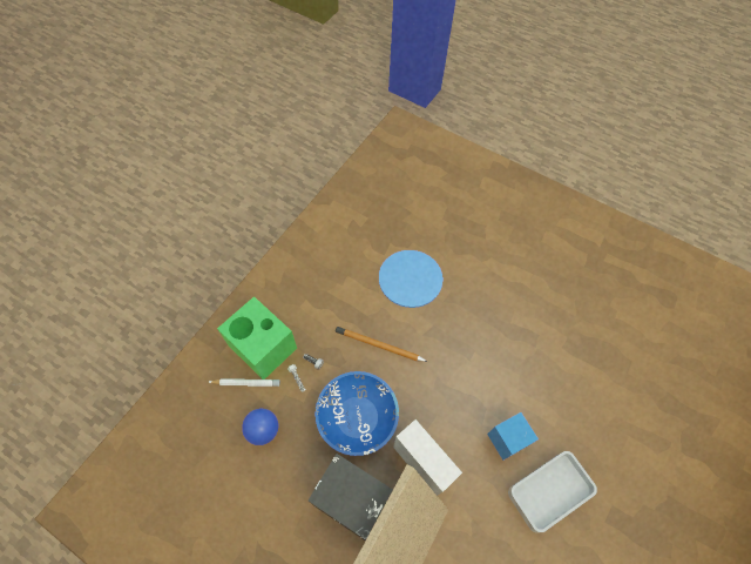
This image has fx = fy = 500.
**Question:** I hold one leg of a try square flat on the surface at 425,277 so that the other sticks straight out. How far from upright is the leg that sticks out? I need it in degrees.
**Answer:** about 0°

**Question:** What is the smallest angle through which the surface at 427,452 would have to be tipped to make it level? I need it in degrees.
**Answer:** about 0°

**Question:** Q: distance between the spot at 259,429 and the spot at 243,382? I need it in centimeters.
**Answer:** about 8 centimetres

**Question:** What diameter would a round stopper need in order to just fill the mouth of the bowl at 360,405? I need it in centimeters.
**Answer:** about 9 centimetres

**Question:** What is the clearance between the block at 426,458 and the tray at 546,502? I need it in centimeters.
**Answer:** about 7 centimetres

